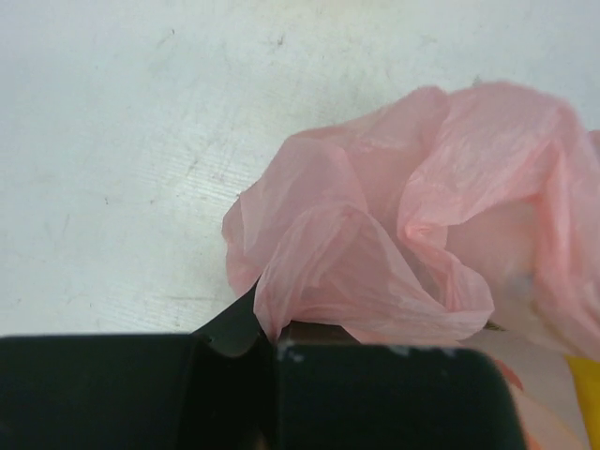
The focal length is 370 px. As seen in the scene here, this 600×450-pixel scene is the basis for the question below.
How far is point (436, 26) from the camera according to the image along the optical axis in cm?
35.2

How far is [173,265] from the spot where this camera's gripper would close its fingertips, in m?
0.199

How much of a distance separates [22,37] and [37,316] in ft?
0.792

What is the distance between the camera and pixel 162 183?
12.66 inches

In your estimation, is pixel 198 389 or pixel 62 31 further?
pixel 62 31

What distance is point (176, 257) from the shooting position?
0.320 metres

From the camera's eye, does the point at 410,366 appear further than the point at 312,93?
No

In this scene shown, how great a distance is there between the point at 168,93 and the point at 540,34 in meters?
0.365

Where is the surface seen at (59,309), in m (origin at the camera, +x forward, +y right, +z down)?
(0.310, -0.203, 0.068)

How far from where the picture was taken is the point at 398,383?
0.032m

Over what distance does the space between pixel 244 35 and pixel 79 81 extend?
15.1 cm

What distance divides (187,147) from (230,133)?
4.0cm

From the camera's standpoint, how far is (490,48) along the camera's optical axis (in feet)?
1.168

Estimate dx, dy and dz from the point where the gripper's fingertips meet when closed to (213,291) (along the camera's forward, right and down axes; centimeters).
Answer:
(17.2, -6.9, 3.7)

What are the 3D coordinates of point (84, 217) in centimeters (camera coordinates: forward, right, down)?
(31.5, -18.4, -1.0)

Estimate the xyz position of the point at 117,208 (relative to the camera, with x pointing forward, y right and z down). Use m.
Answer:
(0.318, -0.156, -0.018)

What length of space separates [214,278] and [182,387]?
29.8 cm

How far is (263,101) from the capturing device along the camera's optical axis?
33.3 centimetres

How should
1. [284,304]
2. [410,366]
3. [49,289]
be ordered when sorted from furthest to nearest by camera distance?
[49,289]
[284,304]
[410,366]

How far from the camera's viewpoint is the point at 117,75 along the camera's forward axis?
0.323m

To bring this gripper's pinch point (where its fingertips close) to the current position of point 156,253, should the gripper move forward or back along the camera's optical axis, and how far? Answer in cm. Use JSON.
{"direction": "forward", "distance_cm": 16.9}

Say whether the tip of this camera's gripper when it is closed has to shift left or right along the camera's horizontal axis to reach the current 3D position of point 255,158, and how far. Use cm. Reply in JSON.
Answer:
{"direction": "left", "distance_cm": 3.3}

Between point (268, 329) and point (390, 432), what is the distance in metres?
0.057

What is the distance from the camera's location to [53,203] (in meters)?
0.313

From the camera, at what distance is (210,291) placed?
321mm

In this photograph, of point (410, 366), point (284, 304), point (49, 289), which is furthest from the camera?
point (49, 289)
